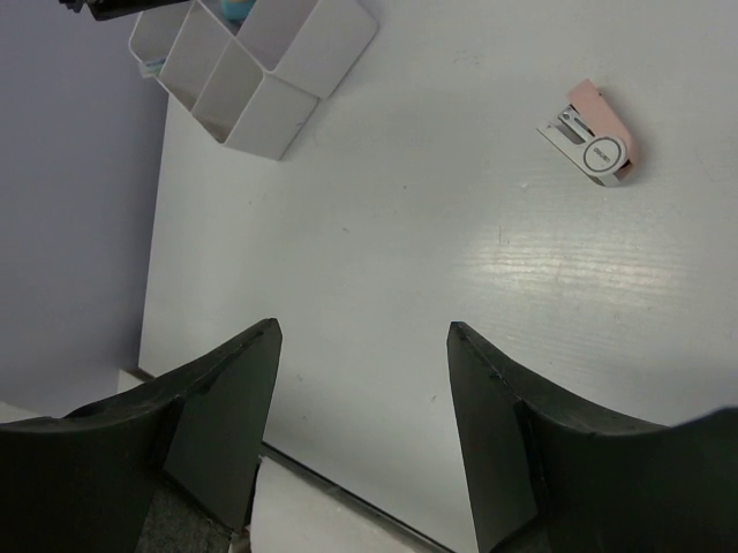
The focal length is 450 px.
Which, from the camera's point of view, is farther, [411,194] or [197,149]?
[197,149]

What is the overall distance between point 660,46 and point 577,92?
0.054 meters

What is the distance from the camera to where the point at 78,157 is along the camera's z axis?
0.671 metres

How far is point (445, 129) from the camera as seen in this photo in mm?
371

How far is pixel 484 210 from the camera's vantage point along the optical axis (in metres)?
0.343

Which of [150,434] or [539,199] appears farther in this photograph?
[539,199]

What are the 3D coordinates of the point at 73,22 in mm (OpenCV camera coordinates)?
(-445, -366, 652)

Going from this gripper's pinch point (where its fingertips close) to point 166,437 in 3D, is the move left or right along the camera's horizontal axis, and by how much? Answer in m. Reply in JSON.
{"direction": "left", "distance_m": 0.028}

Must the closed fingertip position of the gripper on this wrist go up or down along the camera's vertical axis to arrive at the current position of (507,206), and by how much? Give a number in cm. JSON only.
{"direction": "up", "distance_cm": 6.8}

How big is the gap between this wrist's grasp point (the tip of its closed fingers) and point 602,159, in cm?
20.0

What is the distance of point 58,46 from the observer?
2.103 feet

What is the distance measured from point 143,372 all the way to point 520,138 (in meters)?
0.662

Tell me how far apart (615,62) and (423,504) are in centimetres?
35.0

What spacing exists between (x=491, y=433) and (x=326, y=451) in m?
0.381

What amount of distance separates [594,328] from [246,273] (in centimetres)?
39.2

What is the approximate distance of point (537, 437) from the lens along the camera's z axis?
0.063 m

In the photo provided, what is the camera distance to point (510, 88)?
13.23 inches

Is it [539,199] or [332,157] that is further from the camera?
[332,157]

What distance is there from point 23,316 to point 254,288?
37.8cm

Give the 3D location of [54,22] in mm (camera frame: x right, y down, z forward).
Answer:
(-460, -356, 635)

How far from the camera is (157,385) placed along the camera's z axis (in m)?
0.090

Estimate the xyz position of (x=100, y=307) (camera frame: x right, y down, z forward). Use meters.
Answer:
(-0.440, 0.053, 0.709)

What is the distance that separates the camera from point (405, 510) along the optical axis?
0.373 metres

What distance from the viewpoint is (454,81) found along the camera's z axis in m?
0.368

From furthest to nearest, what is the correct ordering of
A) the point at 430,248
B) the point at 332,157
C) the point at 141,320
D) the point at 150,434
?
the point at 141,320, the point at 332,157, the point at 430,248, the point at 150,434

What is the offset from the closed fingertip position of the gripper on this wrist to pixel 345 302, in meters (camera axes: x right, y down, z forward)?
(-0.026, 0.009, 0.282)

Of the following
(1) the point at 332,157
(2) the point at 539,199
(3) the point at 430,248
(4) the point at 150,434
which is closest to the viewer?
(4) the point at 150,434
